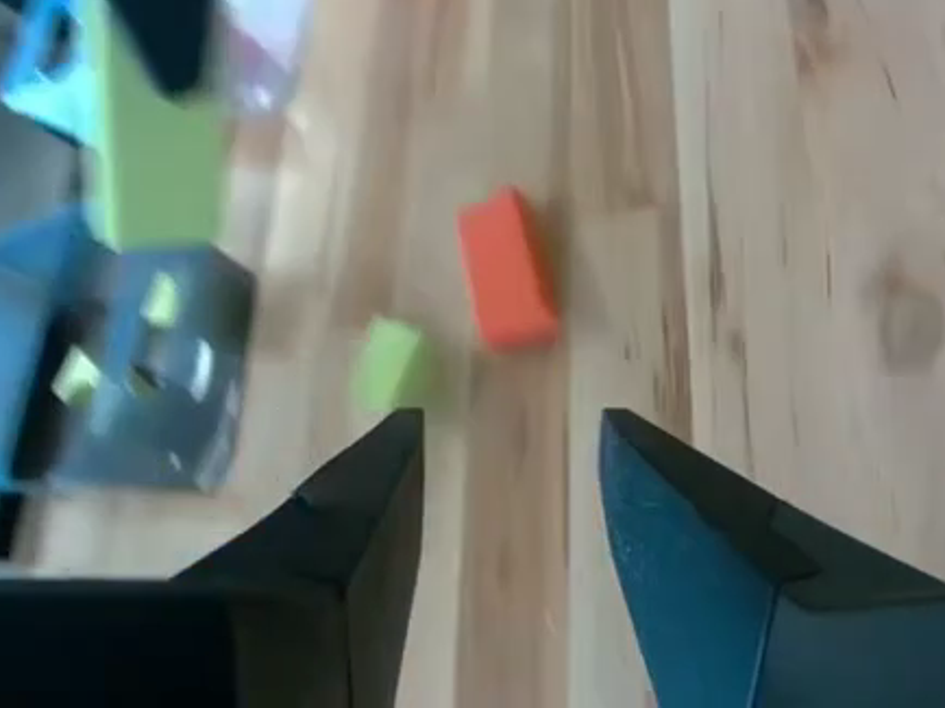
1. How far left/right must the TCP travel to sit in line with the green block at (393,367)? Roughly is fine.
Left by 4 cm
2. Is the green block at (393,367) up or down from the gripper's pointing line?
Down
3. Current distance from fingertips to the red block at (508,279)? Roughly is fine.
17 cm
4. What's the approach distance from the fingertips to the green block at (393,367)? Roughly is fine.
17 cm
